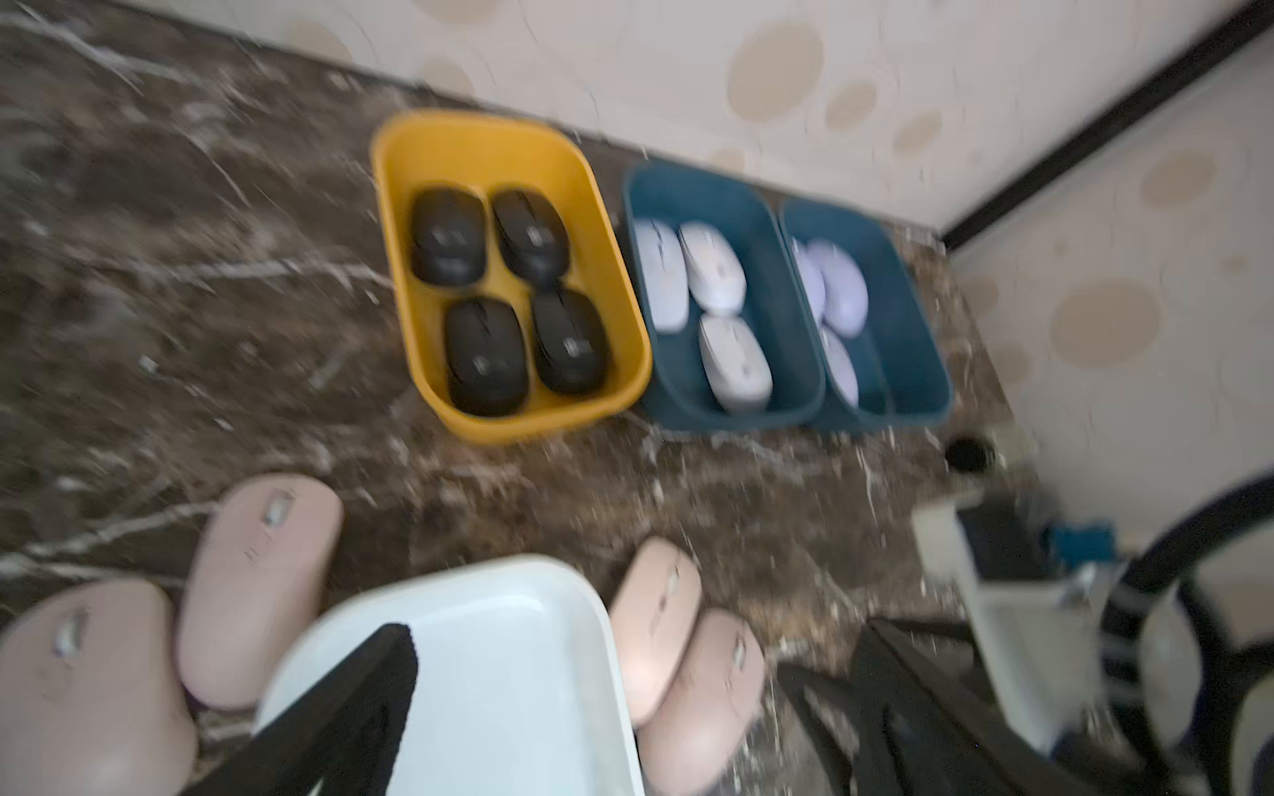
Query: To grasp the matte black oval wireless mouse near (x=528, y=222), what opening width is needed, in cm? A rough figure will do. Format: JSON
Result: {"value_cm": 6}
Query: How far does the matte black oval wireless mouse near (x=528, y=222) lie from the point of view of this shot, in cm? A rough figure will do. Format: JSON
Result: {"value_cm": 38}
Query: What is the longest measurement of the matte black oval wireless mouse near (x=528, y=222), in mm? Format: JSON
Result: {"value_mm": 88}
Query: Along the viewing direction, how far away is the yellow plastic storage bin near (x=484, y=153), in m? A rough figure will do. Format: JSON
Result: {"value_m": 0.38}
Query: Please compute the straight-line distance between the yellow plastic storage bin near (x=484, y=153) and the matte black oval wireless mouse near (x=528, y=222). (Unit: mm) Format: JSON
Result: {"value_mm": 66}
